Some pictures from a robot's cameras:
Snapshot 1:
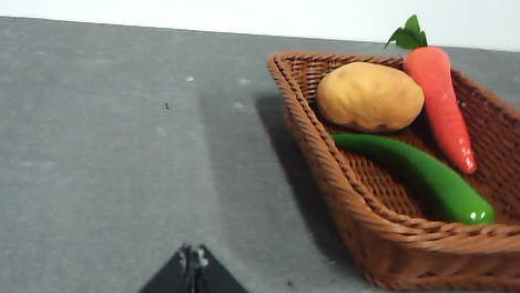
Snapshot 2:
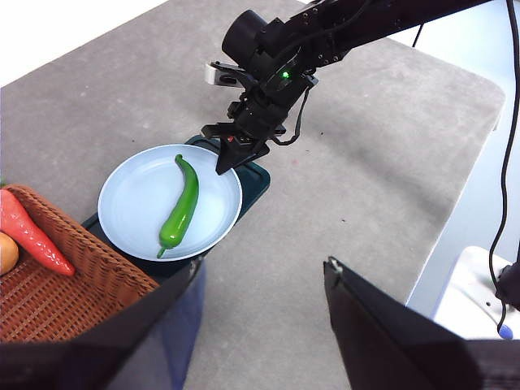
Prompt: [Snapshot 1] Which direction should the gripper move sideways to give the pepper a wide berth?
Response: left

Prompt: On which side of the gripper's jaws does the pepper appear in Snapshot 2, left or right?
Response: left

